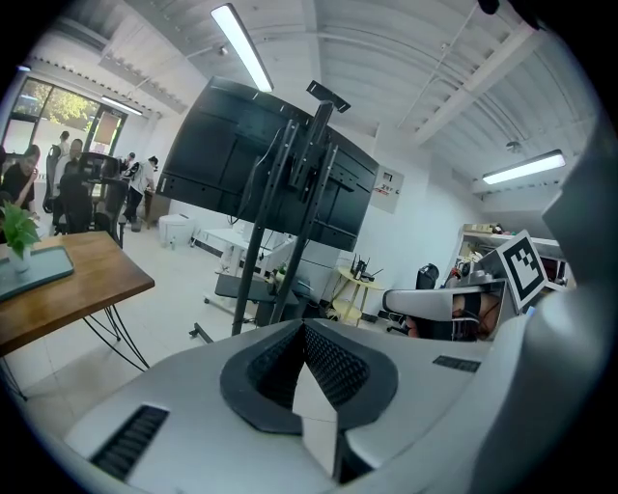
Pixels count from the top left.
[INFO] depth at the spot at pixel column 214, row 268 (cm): 200
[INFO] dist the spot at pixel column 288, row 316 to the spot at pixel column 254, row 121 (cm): 152
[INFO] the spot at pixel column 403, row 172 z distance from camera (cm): 183
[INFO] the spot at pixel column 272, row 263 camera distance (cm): 225
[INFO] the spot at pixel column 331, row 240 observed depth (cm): 90
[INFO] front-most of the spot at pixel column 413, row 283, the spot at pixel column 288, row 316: spot at pixel column 288, row 316
